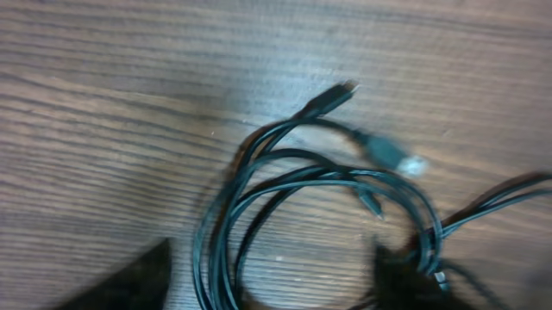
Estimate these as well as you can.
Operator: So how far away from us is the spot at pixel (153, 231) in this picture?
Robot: 16.0 cm
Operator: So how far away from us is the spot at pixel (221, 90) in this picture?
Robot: 15.9 cm
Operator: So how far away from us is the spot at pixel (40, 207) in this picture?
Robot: 14.9 cm
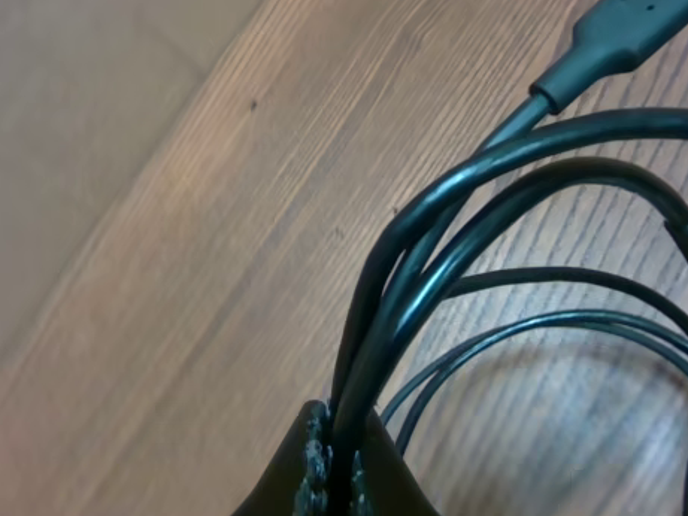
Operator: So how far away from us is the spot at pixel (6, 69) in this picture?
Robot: 31.6 cm
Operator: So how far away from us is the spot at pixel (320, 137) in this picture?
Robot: 33.3 cm
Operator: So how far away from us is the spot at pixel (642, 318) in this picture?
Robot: 20.2 cm
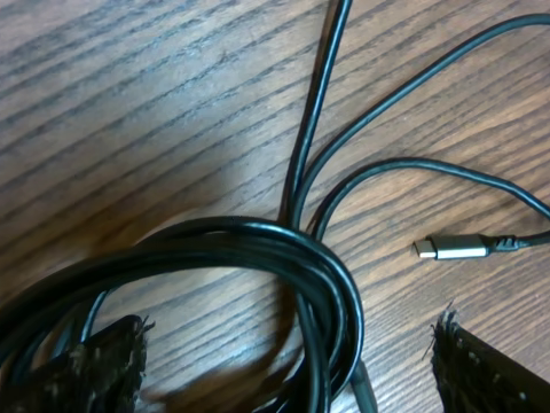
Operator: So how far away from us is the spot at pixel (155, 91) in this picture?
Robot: 12.5 cm
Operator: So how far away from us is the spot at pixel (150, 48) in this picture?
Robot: 12.3 cm
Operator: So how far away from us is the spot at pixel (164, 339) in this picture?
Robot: 13.7 cm
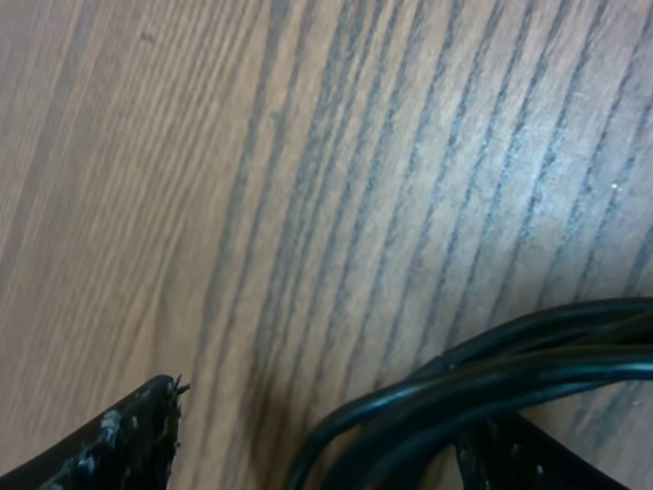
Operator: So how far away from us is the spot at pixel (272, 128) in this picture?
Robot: 13.0 cm
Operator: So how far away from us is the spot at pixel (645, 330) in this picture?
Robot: 7.9 cm
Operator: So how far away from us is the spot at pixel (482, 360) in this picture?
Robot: 9.1 cm
